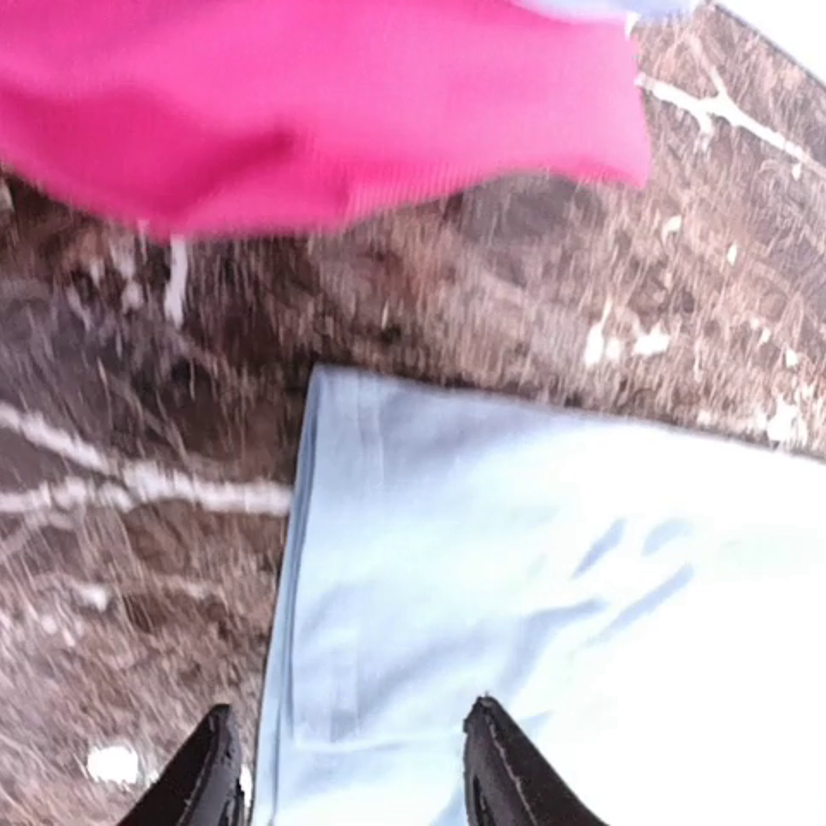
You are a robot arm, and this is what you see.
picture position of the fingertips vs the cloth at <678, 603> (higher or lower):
lower
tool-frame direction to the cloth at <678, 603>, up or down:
down
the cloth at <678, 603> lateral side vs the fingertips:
right
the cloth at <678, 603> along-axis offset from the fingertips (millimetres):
90
